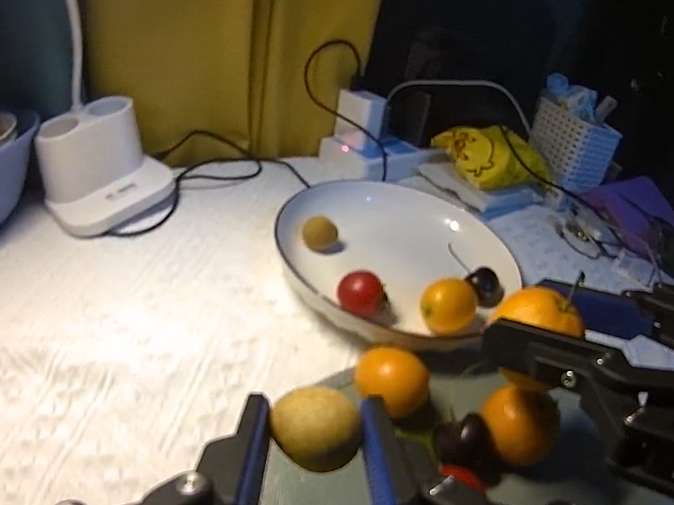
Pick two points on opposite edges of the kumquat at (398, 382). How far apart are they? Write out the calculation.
Real size ≈ 3.9 cm
Edge pixels: (361, 355), (425, 403)
Apparent size = √((425 - 361)² + (403 - 355)²) = 80 px
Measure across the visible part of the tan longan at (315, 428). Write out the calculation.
Real size ≈ 2.6 cm
Edge pixels: (312, 385), (320, 473)
Apparent size = √((320 - 312)² + (473 - 385)²) = 88 px
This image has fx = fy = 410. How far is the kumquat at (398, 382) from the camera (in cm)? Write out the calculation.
Distance from the camera = focal length × real size / apparent size = 410 × 3.9 / 80 = 20.0 cm
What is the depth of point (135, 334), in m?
0.22
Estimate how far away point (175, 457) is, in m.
0.17
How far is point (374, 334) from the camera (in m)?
0.22
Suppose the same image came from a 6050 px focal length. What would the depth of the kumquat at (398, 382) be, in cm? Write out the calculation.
Distance from the camera = focal length × real size / apparent size = 6050 × 3.9 / 80 = 294.9 cm
